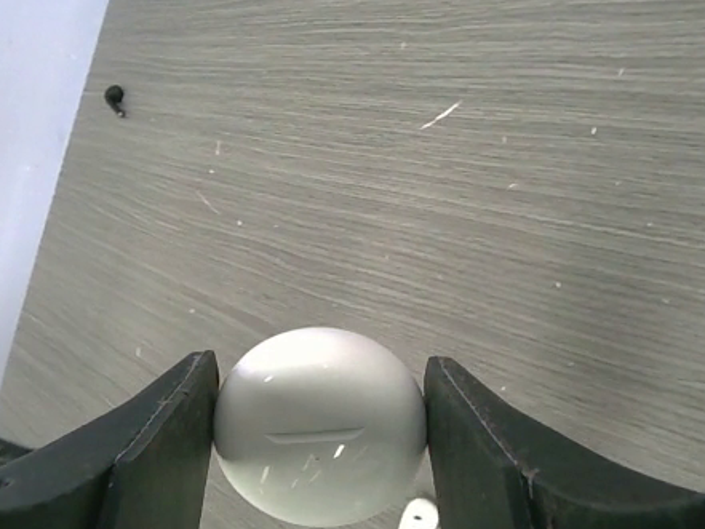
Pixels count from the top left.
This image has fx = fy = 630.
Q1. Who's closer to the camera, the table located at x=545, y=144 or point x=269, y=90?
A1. The table located at x=545, y=144

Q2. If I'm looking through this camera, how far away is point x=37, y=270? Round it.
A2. 61 cm

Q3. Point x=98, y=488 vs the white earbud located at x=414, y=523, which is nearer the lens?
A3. Point x=98, y=488

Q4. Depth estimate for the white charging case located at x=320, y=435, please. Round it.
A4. 13 cm

